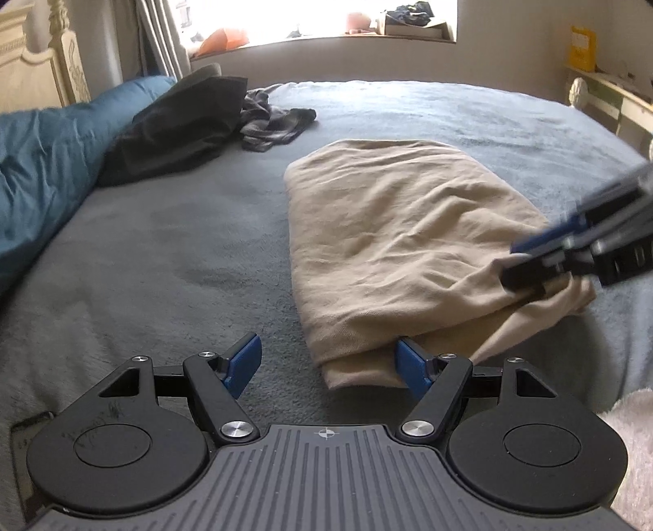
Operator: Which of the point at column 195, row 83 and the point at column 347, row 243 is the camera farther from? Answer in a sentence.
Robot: Comparing the point at column 347, row 243 and the point at column 195, row 83, the more distant object is the point at column 195, row 83.
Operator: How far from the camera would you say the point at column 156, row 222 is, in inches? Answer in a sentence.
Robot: The z-distance from the camera to the point at column 156, row 222 is 12.8 inches.
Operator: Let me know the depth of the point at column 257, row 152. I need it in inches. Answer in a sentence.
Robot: The distance between the lens and the point at column 257, row 152 is 17.2 inches.
